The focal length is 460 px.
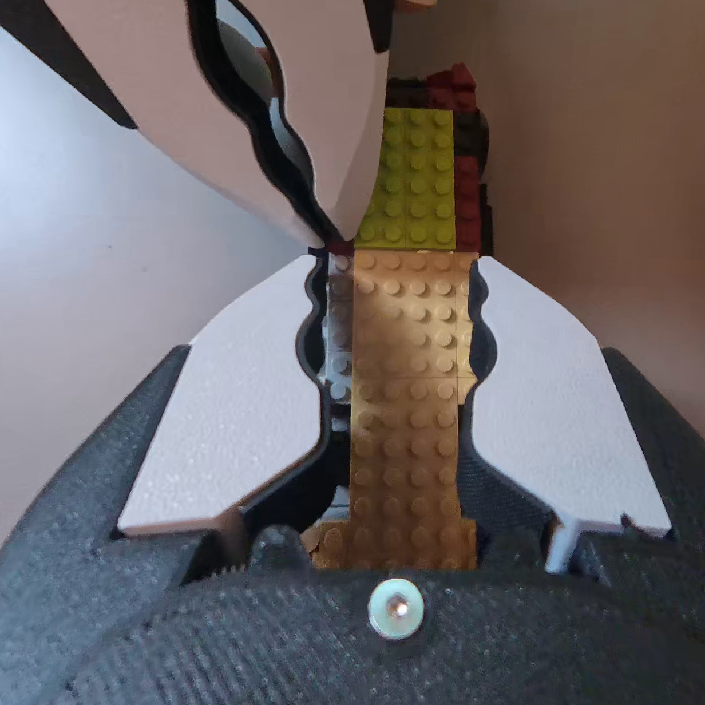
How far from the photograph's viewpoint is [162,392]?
87mm

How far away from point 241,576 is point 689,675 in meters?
0.05

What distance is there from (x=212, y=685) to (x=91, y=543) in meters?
0.03

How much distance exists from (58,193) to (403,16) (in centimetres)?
14.6

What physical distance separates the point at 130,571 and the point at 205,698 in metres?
0.02

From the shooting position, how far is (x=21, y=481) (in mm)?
162

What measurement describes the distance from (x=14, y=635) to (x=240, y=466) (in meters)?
0.03

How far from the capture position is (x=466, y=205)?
141mm

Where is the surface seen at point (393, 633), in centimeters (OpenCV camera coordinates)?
(0.5, 3.0, 5.5)

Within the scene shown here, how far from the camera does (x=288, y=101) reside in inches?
3.92

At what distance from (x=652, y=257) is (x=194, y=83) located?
0.16 meters

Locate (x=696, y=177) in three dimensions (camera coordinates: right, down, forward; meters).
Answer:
(0.137, -0.070, 0.161)

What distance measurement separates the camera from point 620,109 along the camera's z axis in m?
0.16

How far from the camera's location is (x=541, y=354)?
0.09m

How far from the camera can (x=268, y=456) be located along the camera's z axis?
0.247 ft

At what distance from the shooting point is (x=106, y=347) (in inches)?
6.45

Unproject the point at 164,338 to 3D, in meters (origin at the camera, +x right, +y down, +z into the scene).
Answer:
(-0.061, -0.007, 0.164)

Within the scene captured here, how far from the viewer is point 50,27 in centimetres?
9.2
